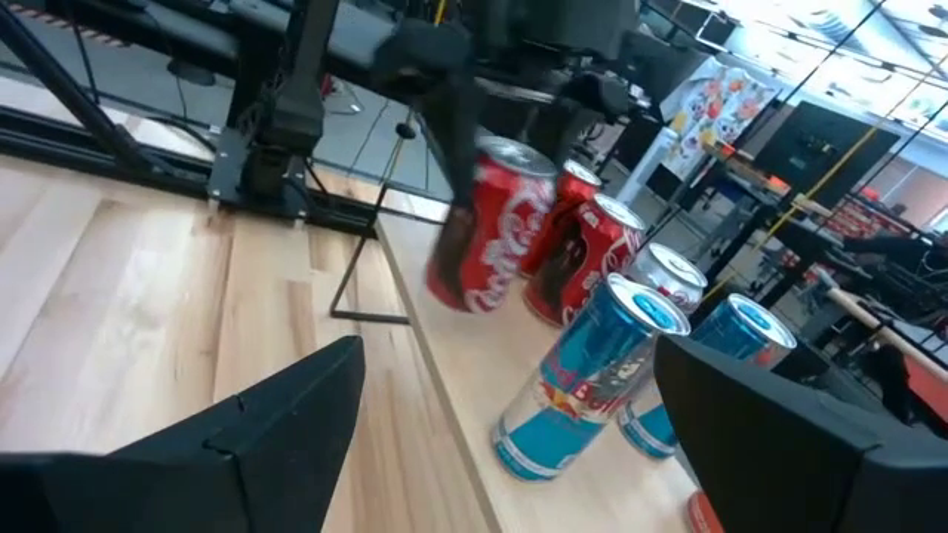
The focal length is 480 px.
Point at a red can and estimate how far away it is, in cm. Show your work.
Position in the image: (492, 227)
Edge pixels: (456, 309), (526, 146)
Span in pixels = √((526 − 456)² + (309 − 146)²) = 177 px
Real span ≈ 12.7 cm
Distance = focal length × real span ÷ span in pixels = 480 × 12.7 ÷ 177 = 34.4 cm
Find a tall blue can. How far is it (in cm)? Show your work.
Position in the image: (560, 412)
Edge pixels: (504, 464), (657, 293)
Span in pixels = √((657 − 504)² + (464 − 293)²) = 229 px
Real span ≈ 14.0 cm
Distance = focal length × real span ÷ span in pixels = 480 × 14.0 ÷ 229 = 29.3 cm
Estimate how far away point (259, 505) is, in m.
0.07
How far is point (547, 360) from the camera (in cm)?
28.4
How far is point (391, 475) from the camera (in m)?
0.43
